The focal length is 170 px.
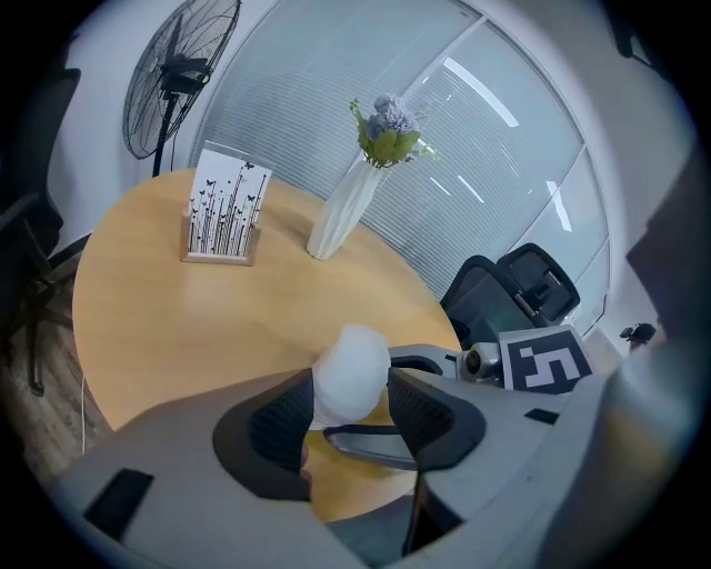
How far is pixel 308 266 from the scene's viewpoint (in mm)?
313

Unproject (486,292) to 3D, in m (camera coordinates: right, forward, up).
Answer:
(0.500, 0.549, -0.040)

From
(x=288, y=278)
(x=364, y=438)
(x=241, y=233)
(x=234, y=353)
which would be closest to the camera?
(x=364, y=438)

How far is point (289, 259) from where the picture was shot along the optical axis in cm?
29.3

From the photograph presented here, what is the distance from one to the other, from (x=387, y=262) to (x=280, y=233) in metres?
0.399

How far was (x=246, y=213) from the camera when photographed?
0.623 ft

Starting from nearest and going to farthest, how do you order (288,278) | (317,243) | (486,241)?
(288,278)
(317,243)
(486,241)

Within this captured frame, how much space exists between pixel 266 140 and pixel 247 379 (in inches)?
44.62

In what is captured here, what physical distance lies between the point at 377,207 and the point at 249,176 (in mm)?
786

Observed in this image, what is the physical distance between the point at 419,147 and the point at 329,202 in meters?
0.187

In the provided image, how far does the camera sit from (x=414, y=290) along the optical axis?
0.579m

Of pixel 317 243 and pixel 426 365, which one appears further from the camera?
pixel 317 243

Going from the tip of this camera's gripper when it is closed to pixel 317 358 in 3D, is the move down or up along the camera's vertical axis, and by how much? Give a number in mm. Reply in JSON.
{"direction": "down", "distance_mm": 37}

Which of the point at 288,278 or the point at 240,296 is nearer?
the point at 240,296

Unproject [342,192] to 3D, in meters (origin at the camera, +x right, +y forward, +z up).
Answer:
(-0.023, 0.276, 0.159)

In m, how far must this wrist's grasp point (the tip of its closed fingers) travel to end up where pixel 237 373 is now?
0.121

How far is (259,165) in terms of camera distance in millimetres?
167

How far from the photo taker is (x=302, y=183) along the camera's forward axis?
2.702 feet

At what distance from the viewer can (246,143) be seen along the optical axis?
2.335ft

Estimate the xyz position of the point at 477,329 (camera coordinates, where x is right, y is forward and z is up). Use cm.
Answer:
(51.1, 60.3, -19.8)

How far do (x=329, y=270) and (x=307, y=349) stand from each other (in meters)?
0.189

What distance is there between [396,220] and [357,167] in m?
0.674

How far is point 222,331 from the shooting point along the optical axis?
5.58 inches

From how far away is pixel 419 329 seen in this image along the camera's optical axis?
15.33 inches

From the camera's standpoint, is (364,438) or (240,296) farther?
(240,296)

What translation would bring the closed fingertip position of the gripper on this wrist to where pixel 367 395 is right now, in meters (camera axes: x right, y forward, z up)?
(-0.001, -0.020, -0.015)

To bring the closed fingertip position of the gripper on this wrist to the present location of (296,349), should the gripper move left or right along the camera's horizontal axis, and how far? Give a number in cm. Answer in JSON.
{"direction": "left", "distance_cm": 7.7}
